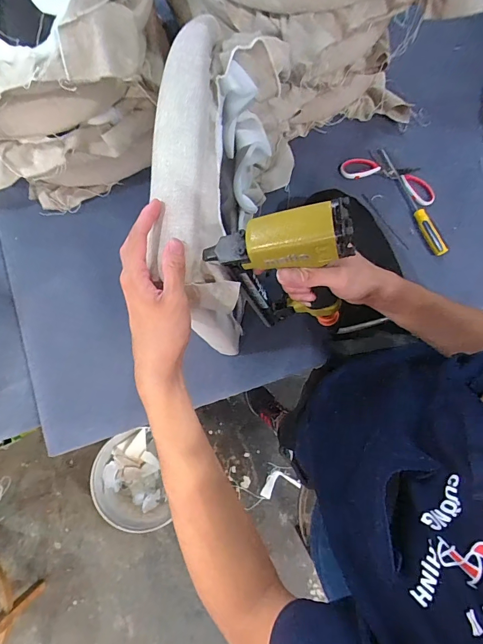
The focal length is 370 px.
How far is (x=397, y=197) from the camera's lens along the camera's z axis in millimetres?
843

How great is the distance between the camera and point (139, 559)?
138.9 centimetres

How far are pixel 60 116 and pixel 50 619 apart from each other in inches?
64.46

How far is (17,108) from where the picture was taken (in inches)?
26.80

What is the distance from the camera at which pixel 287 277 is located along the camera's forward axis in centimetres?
35.5

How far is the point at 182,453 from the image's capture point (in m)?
0.328

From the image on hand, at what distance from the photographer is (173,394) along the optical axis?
334mm

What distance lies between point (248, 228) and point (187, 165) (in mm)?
103

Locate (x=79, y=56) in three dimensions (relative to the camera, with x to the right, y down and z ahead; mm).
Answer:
(-259, -426, 597)

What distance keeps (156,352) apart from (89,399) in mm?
512

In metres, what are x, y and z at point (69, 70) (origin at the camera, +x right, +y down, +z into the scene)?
(-0.279, -0.409, 0.605)

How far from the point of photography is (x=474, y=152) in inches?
33.40

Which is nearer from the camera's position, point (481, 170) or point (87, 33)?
point (87, 33)

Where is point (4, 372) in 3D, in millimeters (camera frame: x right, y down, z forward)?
(-515, 109, 808)

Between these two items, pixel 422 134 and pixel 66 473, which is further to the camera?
pixel 66 473

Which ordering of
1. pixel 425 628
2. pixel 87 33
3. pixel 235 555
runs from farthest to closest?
pixel 87 33 → pixel 235 555 → pixel 425 628

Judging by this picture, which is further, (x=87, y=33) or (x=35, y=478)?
(x=35, y=478)

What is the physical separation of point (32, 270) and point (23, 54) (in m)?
0.430

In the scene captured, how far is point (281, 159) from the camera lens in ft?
2.694

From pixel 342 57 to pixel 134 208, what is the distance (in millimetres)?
501

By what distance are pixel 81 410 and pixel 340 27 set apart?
839 mm

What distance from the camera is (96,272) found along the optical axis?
33.31 inches

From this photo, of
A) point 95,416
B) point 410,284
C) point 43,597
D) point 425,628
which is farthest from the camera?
point 43,597
